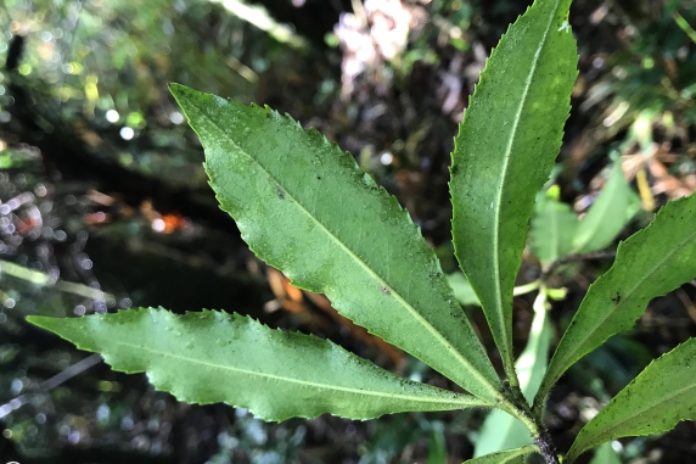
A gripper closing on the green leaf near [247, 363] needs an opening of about 0.02 metres.
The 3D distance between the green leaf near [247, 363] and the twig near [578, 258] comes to 0.11 metres.
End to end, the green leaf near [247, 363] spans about 0.10 metres.
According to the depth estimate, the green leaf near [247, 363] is 0.16 metres from the camera.
